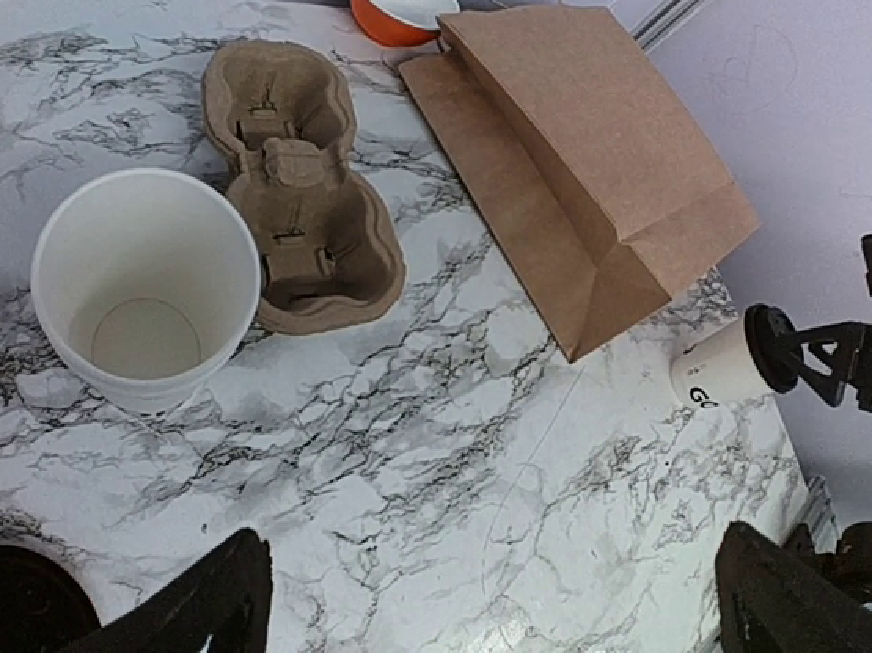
How far away along the pointing direction is the brown paper bag near column 605, row 193 from the gripper fingertips? I need it in cm.
31.4 centimeters.

Determine whether the brown paper bag near column 605, row 193 is positioned to the right of the gripper in the frame.
Yes.

